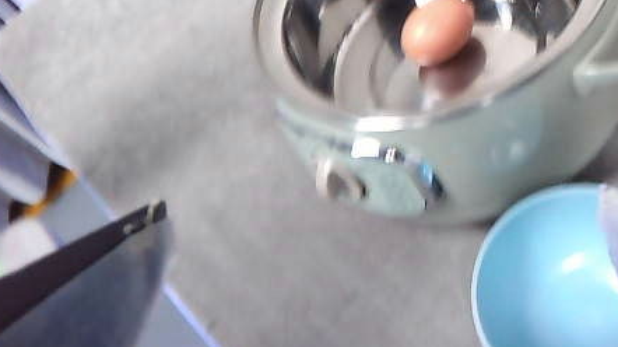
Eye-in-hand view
As seen from the wrist camera, should the egg @ (x=435, y=27) be pushed left or right so that it lines up with the gripper?
1: right
2: left
Answer: 2
Keeping the camera still, which direction would the open steamer @ (x=495, y=142) have to move to be centred left-to-right in the image? Choose left or right.
1: right
2: left
Answer: 2
In the camera image, is the open steamer @ (x=495, y=142) up or down from the egg @ (x=435, y=27)?
1: up
2: down
Answer: 2
Would the gripper's fingertips stop short of the open steamer @ (x=495, y=142) on a forward move of 30 centimeters?
1: No
2: Yes
Answer: 1
